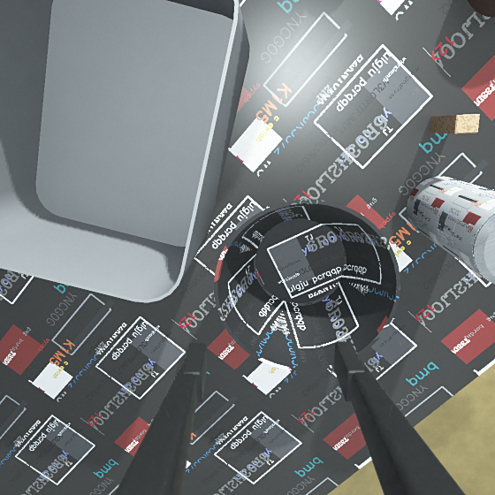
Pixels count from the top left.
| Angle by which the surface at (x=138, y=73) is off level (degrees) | 0° |
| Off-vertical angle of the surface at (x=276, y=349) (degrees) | 18° |
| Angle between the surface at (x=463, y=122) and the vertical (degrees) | 90° |
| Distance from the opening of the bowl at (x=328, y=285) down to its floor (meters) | 0.07 metres |
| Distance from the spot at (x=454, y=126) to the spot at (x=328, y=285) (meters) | 0.17 metres |
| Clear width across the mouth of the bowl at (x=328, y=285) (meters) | 0.14 metres |
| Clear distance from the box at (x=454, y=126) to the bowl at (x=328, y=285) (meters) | 0.09 metres |
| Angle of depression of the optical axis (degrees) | 73° |
